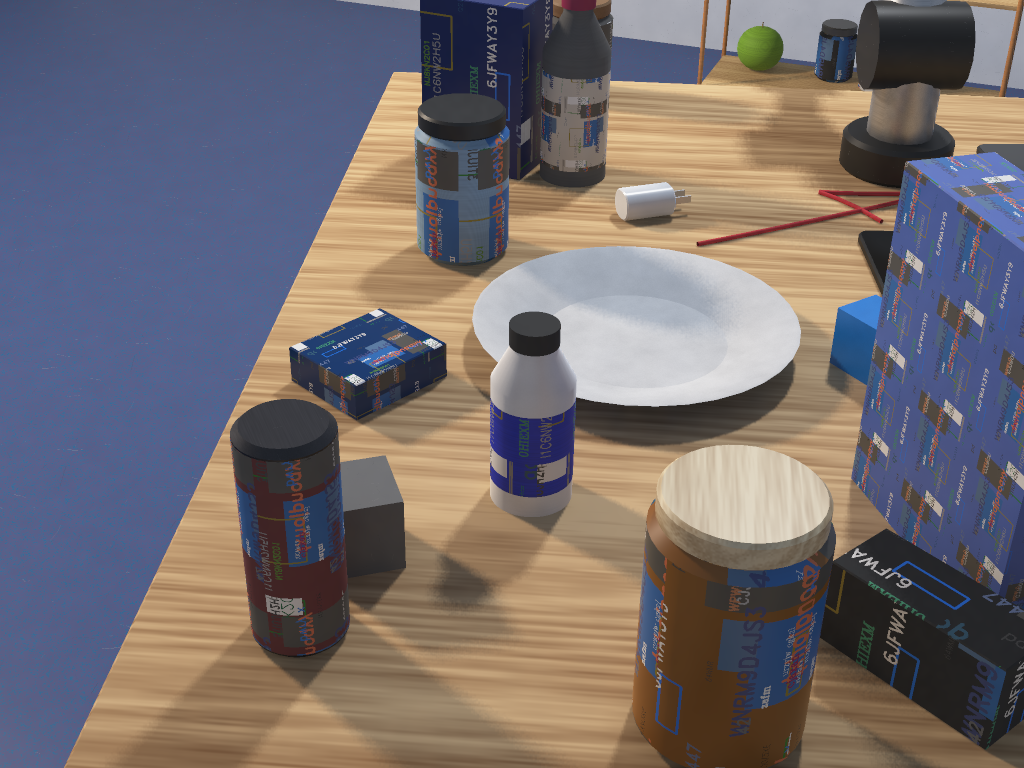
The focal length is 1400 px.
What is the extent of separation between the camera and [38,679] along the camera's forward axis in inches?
70.77

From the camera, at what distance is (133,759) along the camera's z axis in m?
0.68

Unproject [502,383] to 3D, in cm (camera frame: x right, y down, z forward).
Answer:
(-0.6, 0.0, 81.3)

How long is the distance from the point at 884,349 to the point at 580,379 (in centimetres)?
22.9

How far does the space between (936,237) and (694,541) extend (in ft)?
0.83

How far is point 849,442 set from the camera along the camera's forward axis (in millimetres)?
924

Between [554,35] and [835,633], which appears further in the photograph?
[554,35]

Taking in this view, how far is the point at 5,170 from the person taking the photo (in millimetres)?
3185

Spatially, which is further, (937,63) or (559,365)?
(937,63)

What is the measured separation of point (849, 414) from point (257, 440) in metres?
0.45

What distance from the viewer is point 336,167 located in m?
3.22

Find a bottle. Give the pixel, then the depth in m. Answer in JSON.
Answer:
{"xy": [532, 420], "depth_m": 0.813}

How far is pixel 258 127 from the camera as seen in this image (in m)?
3.43

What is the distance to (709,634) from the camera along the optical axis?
62.7 cm

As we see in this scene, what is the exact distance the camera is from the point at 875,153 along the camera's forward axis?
126.8 centimetres

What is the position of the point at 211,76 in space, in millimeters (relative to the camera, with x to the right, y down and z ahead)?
(-802, -821, 3736)

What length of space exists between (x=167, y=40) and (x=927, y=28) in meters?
3.15

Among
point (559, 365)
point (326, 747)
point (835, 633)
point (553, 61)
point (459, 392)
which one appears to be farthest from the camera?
point (553, 61)
